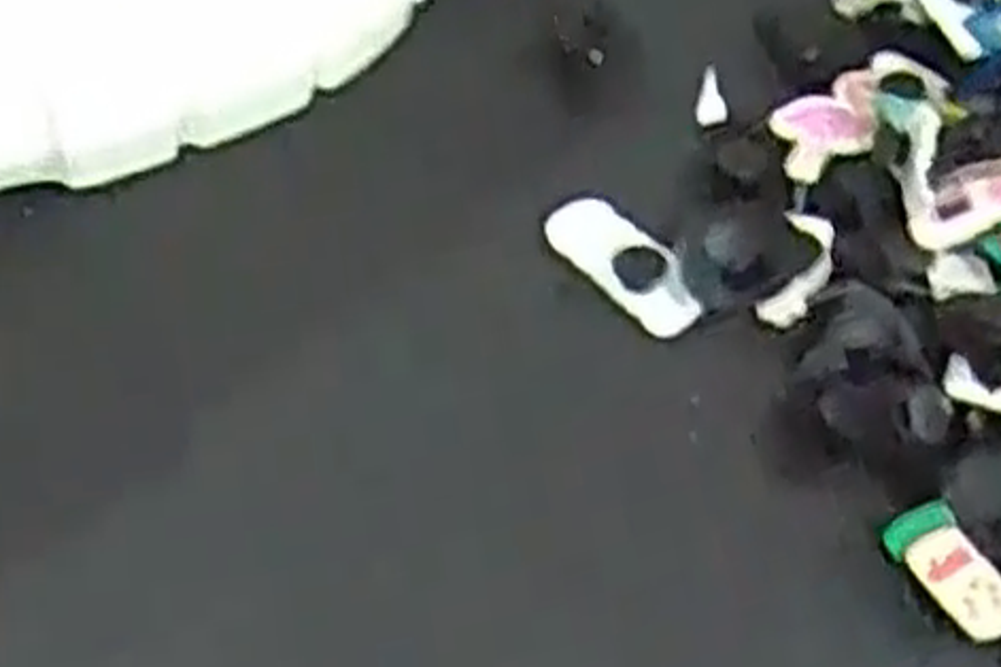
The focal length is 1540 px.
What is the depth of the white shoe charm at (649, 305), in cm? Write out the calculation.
Edges: (560, 206), (695, 323)
True size ≈ 4.0 cm
Size in the image = √((695 - 560)² + (323 - 206)²) = 179 px
Depth = focal length × true size / size in the image = 1540 × 4.0 / 179 = 34.4 cm
